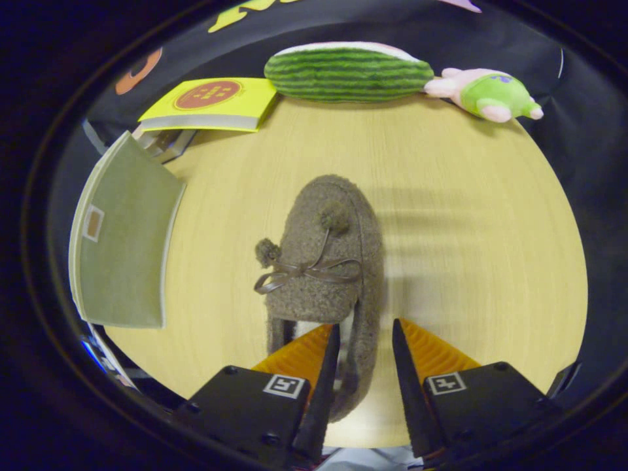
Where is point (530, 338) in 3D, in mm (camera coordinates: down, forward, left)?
(140, 120, -241)

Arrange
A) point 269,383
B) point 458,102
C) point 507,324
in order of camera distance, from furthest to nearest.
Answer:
point 458,102
point 507,324
point 269,383

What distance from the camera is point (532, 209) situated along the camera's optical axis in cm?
17.7

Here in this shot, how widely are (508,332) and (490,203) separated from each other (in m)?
0.18

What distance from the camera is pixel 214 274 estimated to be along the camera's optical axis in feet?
0.79

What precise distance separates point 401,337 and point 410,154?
25.1 cm

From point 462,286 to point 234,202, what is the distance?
29.4 centimetres

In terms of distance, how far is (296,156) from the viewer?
0.914ft

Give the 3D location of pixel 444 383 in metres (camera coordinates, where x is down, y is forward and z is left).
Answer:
(0.065, 0.051, -0.045)

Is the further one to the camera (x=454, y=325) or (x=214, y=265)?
(x=214, y=265)

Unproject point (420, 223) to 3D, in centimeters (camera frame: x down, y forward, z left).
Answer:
(-1.6, 20.6, -11.1)

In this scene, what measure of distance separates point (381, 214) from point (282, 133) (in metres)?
0.23

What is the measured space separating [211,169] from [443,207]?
34.6 cm

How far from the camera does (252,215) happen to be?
25.5cm

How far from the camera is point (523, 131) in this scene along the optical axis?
0.734ft

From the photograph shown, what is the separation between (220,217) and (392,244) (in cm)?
21.9

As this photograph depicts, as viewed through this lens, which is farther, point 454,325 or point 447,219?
point 447,219

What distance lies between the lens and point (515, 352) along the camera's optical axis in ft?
0.40

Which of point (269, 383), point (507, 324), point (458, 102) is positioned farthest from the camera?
point (458, 102)

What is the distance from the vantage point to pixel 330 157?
265mm

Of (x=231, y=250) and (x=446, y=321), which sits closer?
(x=446, y=321)

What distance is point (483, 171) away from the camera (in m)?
0.21

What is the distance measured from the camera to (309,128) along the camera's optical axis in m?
0.30
